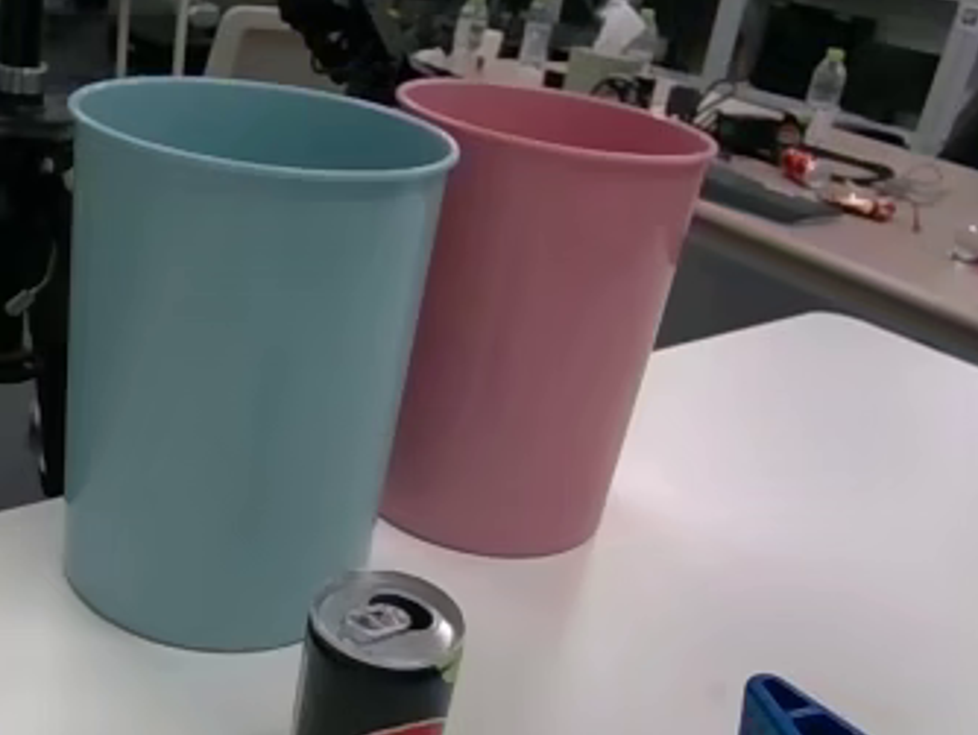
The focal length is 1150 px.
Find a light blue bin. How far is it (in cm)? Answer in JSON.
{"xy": [238, 352], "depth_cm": 44.9}
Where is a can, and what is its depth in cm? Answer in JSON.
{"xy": [370, 733], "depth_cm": 36.9}
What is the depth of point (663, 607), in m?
0.596
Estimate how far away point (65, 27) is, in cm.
648.4
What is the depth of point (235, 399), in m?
0.458
